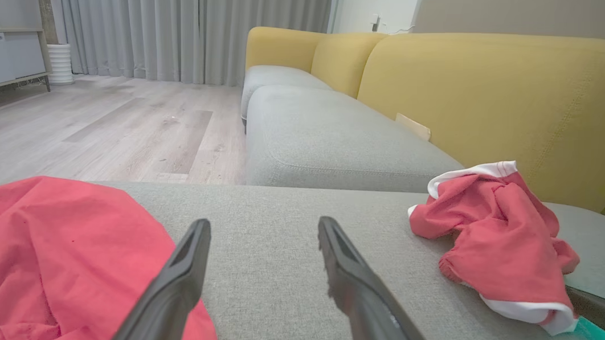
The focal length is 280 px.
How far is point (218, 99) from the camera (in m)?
2.739
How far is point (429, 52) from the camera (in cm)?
99.5
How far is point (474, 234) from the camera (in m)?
0.251
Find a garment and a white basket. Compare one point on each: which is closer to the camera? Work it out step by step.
Garment: at (509, 259), depth: about 22.1 cm
White basket: at (61, 77), depth: about 263.0 cm
Comparison: 22.1 < 263.0
Closer to the camera: garment
